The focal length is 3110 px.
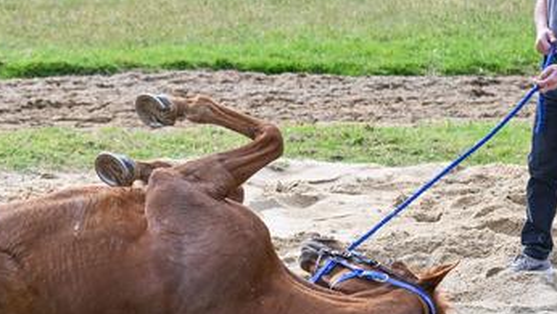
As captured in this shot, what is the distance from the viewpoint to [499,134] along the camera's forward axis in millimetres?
21533

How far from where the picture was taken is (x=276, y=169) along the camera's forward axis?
1973 cm

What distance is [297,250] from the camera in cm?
1629

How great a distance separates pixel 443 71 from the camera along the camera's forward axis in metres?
25.6

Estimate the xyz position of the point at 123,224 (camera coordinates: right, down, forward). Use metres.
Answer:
(-0.64, 0.28, 12.75)

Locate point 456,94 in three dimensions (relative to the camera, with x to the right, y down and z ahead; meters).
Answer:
(1.37, -0.48, 24.00)

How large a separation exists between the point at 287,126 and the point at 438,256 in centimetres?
610

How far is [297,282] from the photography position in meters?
13.2

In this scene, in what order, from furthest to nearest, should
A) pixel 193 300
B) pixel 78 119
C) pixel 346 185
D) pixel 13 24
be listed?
pixel 13 24
pixel 78 119
pixel 346 185
pixel 193 300

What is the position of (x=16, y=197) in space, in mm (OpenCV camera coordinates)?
(-1501, 231, 17811)

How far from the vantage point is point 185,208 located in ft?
42.2

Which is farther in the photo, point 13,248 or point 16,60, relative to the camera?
point 16,60

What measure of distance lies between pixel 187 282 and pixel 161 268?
12cm

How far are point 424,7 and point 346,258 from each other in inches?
688

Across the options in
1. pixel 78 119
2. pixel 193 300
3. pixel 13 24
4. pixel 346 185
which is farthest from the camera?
pixel 13 24

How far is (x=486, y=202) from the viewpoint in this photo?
17.8 m

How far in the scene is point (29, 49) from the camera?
90.9 feet

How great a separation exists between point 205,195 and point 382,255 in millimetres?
3357

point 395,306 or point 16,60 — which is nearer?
point 395,306

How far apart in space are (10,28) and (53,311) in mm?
17652

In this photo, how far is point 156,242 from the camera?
12564 mm

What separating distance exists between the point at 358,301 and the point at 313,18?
56.6 ft

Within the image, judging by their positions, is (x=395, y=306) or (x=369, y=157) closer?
(x=395, y=306)
